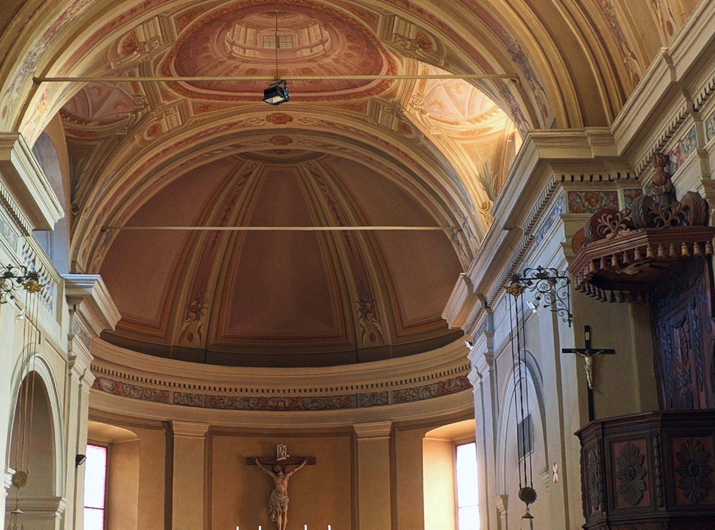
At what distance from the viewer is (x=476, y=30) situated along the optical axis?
42.4ft

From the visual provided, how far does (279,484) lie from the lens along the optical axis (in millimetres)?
20053

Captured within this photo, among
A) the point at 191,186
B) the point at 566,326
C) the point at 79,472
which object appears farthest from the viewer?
the point at 191,186

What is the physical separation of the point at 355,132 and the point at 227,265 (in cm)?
422

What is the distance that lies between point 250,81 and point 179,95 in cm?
101

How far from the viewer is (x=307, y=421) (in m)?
20.6

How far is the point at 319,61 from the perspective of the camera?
52.8 ft

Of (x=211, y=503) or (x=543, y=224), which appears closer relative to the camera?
(x=543, y=224)

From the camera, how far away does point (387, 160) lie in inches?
709

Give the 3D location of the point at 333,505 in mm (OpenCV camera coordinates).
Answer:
(-435, 4257, 20286)

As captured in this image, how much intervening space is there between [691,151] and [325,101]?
804 centimetres

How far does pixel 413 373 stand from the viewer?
791 inches

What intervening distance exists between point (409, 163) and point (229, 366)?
5425 millimetres

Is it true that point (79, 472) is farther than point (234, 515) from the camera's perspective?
No

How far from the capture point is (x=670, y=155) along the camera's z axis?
1037cm

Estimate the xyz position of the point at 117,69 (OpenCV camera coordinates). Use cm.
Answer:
(-307, -249, 1484)

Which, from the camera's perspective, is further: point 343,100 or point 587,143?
point 343,100

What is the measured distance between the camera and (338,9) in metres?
14.8

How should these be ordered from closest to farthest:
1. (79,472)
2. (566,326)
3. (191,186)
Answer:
(566,326) → (79,472) → (191,186)

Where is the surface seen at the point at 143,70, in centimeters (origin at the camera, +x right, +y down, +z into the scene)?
(-283, -255, 1531)

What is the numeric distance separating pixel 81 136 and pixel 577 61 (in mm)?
7480

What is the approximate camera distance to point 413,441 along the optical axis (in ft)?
65.9

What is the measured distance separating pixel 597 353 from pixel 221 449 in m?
11.2
